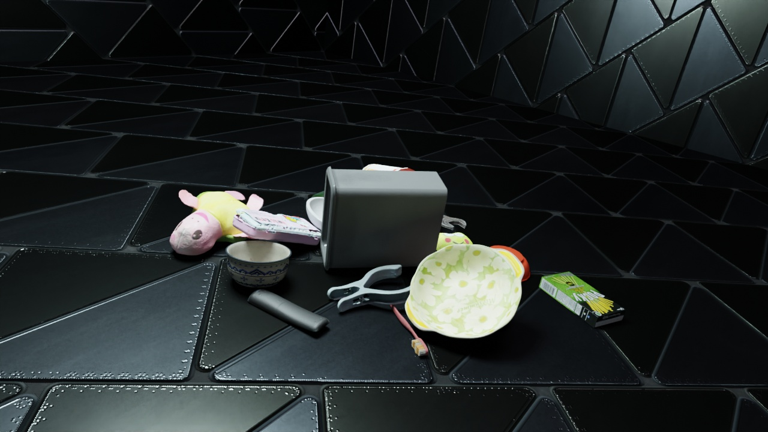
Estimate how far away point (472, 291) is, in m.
0.93
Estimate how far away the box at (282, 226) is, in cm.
109.9
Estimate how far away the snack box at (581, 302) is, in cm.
109.8
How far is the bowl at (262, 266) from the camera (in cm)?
99.4
